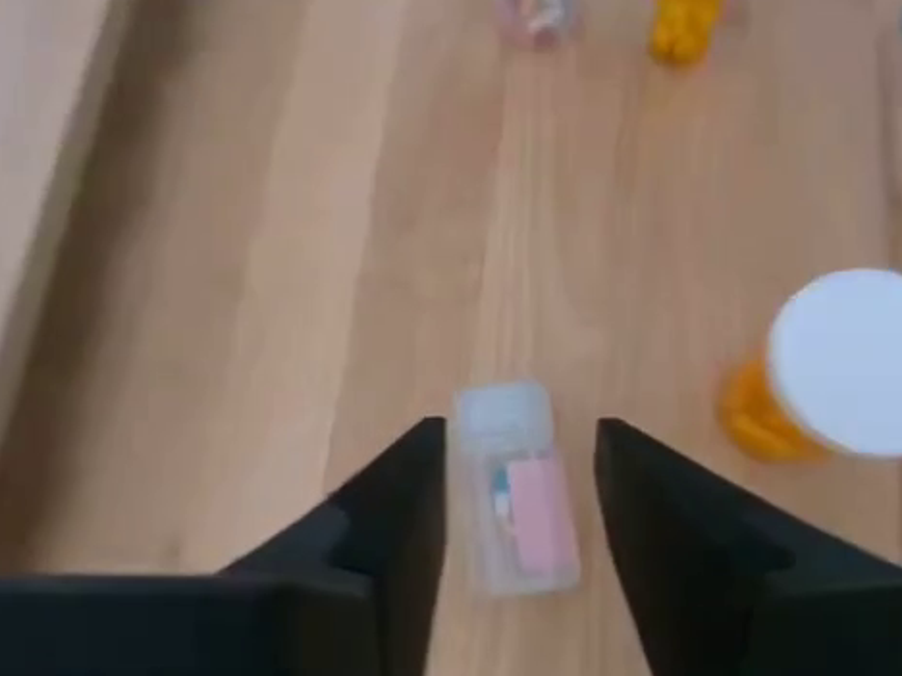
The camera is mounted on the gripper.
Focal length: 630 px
wrist-cam TCP alignment to the white cap seen at <874, 343> (inches) = right: 3.3, then up: 0.3
side shift to align with the bottle seen at <523, 536> (inches) = right: 0.4
the white cap seen at <874, 343> forward offset from the jaw tips along the gripper's pointing direction (inches) = 1.4
Up/down to aim the jaws at the bottle seen at <523, 536> (camera frame) = down
forward end effector travel left to the bottle seen at <523, 536> (inches) = 2.8
